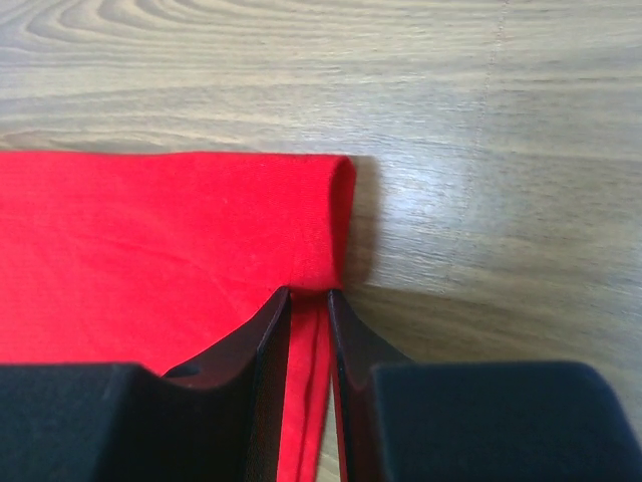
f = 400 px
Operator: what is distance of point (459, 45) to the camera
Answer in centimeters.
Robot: 12 cm.
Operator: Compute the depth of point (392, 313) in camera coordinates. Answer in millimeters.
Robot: 141 mm.
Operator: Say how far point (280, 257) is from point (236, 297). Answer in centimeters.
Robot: 4 cm.
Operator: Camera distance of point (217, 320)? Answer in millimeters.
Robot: 190 mm.
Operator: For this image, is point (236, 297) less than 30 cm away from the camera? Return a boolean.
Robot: True
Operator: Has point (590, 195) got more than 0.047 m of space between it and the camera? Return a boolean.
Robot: True
